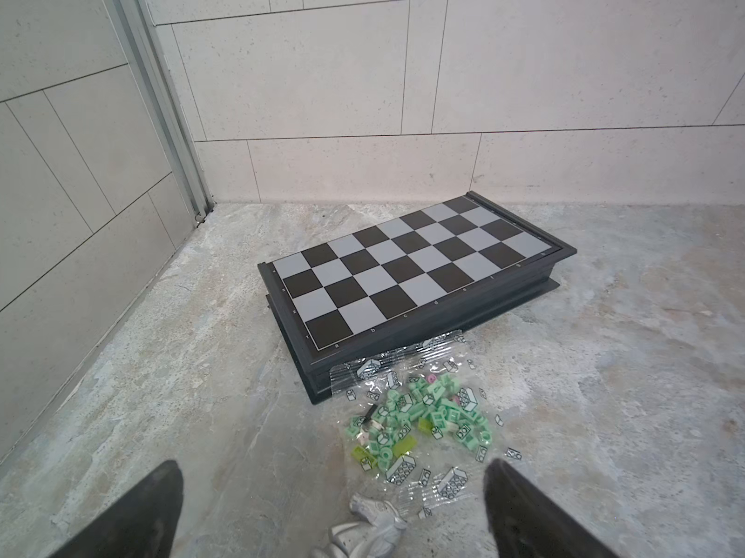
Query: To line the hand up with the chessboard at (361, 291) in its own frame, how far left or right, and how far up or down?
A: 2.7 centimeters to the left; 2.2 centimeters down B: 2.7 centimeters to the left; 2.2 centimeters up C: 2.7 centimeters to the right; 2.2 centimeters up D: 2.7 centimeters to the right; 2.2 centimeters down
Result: D
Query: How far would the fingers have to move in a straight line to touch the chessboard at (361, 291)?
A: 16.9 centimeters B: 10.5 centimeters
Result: A
